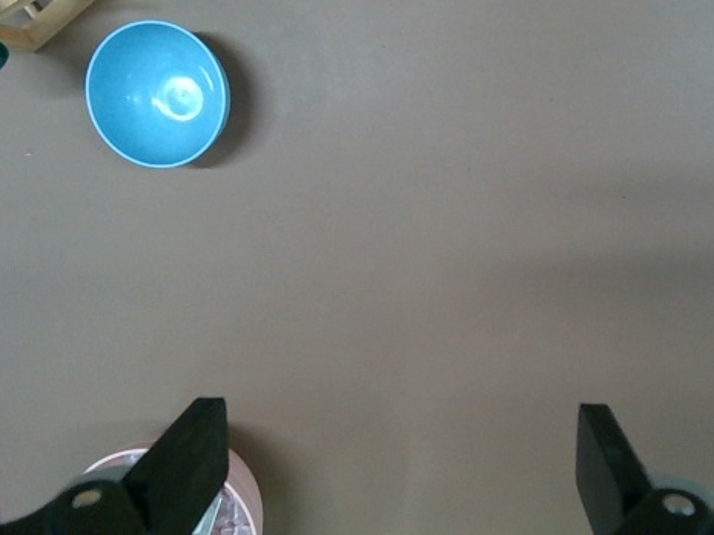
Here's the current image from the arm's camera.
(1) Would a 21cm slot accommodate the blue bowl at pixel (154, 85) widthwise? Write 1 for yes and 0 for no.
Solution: 1
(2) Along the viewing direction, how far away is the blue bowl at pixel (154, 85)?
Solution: 58.1cm.
